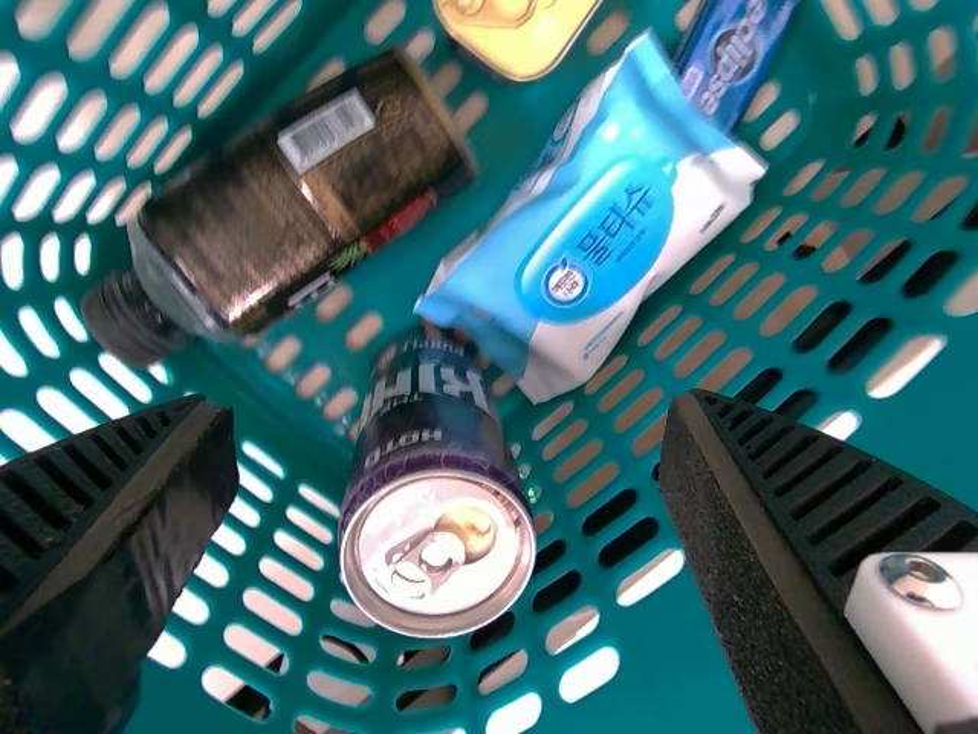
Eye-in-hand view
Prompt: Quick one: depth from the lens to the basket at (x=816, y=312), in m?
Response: The depth is 0.214 metres.

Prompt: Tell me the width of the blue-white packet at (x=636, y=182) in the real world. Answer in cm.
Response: 7.1 centimetres

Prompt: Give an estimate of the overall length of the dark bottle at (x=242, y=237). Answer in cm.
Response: It's about 16.2 centimetres long.

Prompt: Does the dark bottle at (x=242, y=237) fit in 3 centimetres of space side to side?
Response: No.

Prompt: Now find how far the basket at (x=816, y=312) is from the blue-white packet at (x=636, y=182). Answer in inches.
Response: Around 3.3 inches, point to point.

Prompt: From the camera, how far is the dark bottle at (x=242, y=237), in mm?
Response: 216 millimetres from the camera.

